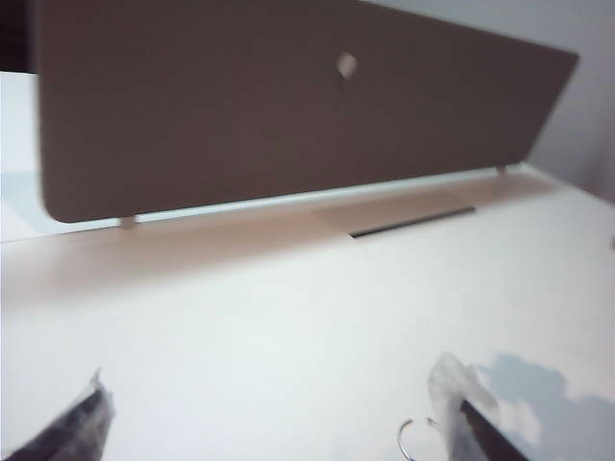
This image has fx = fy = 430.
- Tell me the distance between the camera and pixel column 65, row 265. Use inches. No need to be exact. Answer in a sentence.
- The range from the camera to pixel column 65, row 265 is 21 inches.
- Could you figure out which of pixel column 235, row 383 and pixel column 245, row 160 is farther away? Answer in a sentence.
- Looking at pixel column 235, row 383 and pixel column 245, row 160, the one further back is pixel column 245, row 160.
- Could you check which is nearer to the camera, pixel column 404, row 273 or pixel column 173, row 264? Answer in a sentence.
- The nearer to the camera, of pixel column 404, row 273 and pixel column 173, row 264, is pixel column 173, row 264.
- Is pixel column 254, row 14 at less than 30 inches from the camera? Reply YES or NO.
- YES.
